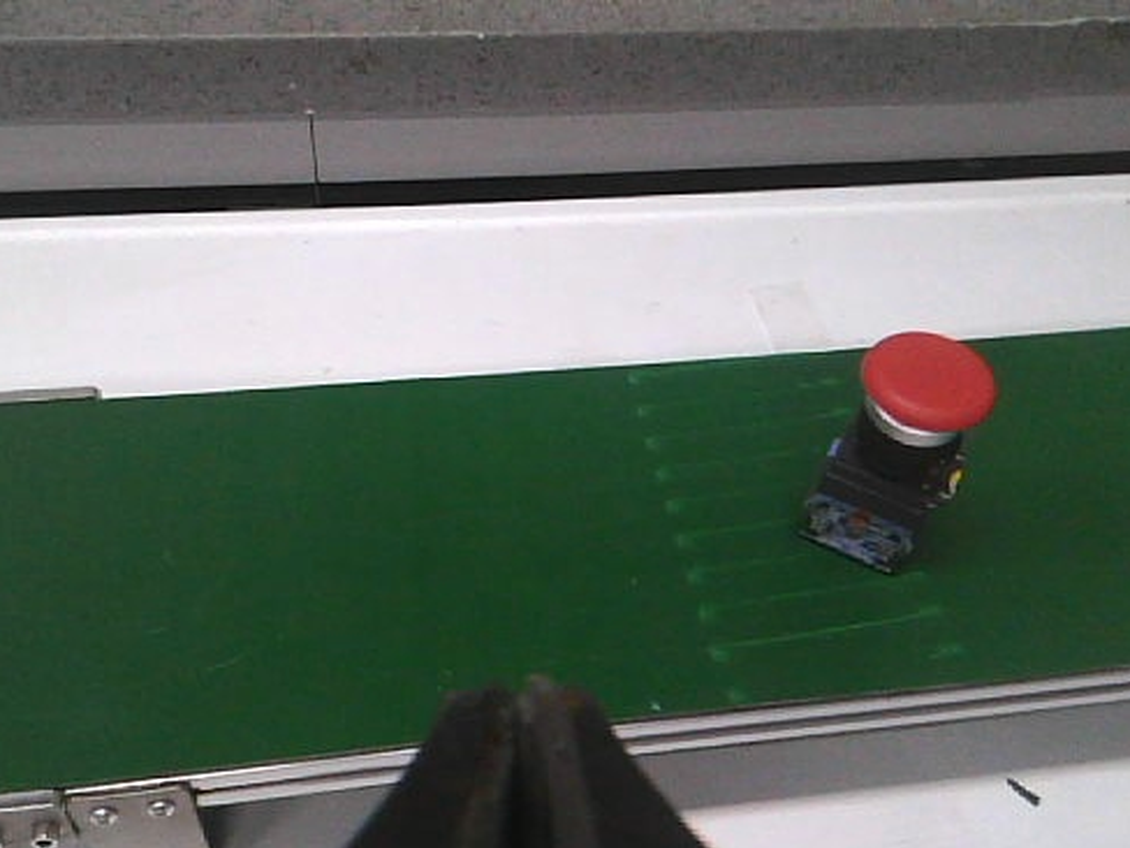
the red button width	1.5 inches.
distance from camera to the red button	13.1 inches.
